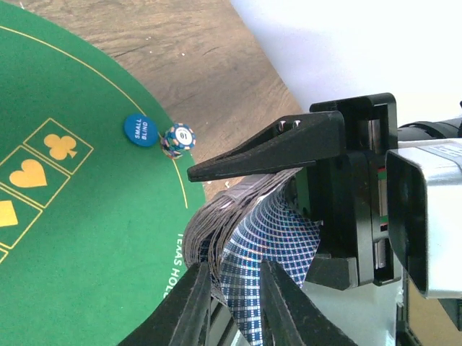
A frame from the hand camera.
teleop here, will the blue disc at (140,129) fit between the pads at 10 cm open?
yes
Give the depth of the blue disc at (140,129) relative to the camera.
approx. 38.6 cm
